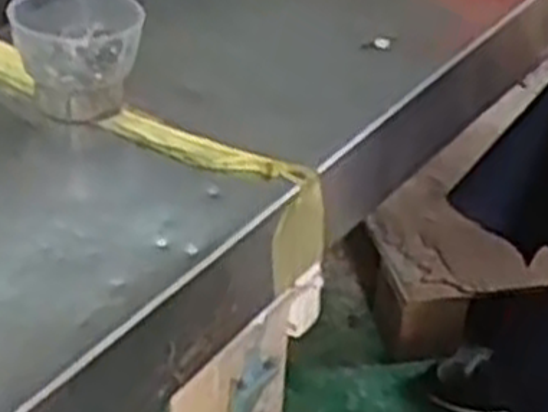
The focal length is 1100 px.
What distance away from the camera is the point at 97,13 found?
562 millimetres

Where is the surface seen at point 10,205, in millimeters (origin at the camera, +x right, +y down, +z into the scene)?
(-116, 0, 492)

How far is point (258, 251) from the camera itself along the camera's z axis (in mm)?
503

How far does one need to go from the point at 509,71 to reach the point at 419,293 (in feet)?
2.199

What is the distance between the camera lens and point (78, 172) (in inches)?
21.36

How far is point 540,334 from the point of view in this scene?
40.25 inches

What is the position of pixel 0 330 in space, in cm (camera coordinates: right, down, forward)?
(-10.6, 4.8, 43.0)

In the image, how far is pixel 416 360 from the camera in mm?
1429

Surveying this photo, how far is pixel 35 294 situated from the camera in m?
0.449

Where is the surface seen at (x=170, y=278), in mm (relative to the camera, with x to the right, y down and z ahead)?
(-43, 30, 461)

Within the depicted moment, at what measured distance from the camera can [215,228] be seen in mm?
489

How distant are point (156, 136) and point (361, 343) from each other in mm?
980

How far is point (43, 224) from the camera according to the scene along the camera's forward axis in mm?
482

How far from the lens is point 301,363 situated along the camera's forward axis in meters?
1.411
